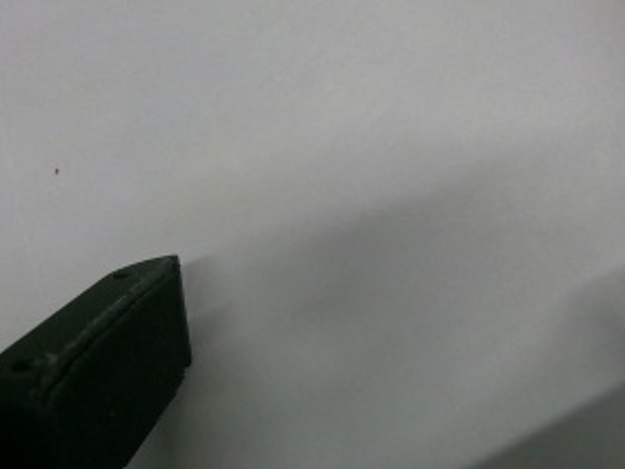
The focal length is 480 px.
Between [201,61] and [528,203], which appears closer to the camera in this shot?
[528,203]

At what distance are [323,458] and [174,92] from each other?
0.115 metres

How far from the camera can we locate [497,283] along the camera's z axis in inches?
4.79

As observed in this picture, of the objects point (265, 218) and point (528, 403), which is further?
point (265, 218)

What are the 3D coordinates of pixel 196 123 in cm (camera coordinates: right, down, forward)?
(-3.4, -3.3, 15.1)

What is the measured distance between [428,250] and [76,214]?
9.7 centimetres

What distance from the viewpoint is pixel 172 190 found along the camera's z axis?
5.59 inches

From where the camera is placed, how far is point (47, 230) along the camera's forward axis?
0.140 m

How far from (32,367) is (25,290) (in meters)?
0.077

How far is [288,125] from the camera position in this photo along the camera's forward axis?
14.7 centimetres

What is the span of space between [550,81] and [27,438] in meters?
0.157

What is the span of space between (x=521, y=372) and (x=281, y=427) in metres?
0.059

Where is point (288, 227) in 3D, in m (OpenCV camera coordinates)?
(-0.006, -0.002, 0.133)

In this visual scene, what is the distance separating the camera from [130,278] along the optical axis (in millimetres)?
89

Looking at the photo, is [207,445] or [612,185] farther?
[612,185]

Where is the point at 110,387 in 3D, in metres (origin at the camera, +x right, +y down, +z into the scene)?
(-0.030, 0.023, 0.076)

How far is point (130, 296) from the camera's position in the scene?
83 millimetres

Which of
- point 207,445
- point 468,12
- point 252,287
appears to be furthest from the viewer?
point 468,12

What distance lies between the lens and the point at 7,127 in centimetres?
15.6

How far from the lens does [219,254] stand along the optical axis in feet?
0.435

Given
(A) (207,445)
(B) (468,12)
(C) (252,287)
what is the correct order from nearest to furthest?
1. (A) (207,445)
2. (C) (252,287)
3. (B) (468,12)

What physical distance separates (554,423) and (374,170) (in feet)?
0.265

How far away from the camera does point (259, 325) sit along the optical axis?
123mm
